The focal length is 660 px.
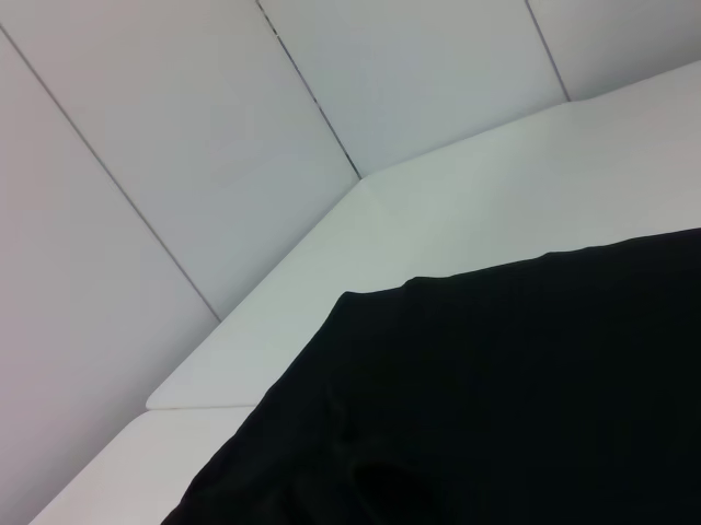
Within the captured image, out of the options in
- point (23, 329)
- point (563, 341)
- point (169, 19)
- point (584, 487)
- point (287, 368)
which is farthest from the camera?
point (169, 19)

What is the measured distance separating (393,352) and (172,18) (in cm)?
63.9

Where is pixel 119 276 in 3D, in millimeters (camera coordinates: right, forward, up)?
(-314, 884, -15)

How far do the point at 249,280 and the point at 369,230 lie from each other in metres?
0.21

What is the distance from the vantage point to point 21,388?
31.10 inches

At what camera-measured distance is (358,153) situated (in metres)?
1.19

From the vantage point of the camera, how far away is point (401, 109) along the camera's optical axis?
3.549 ft

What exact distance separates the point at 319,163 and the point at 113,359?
0.48 meters

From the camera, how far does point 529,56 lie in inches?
36.65

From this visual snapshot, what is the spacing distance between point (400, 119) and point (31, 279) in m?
0.60

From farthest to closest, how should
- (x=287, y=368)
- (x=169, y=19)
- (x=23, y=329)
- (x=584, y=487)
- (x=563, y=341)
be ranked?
(x=169, y=19) → (x=23, y=329) → (x=287, y=368) → (x=563, y=341) → (x=584, y=487)

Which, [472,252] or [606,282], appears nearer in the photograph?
[606,282]

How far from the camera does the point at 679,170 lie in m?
0.62

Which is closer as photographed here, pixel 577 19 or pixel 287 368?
pixel 287 368

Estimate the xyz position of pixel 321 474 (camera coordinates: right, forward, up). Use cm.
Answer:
(-2.7, 50.3, -15.8)

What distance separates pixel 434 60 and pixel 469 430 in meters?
0.69

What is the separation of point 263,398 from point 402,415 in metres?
0.19

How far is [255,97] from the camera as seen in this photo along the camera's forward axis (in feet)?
3.48

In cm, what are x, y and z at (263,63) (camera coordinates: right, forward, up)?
(-15.0, 107.5, 32.4)

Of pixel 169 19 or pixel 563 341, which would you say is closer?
pixel 563 341

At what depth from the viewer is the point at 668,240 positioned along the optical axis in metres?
0.53

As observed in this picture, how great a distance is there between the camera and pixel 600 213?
2.056ft

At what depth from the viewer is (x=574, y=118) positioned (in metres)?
0.89
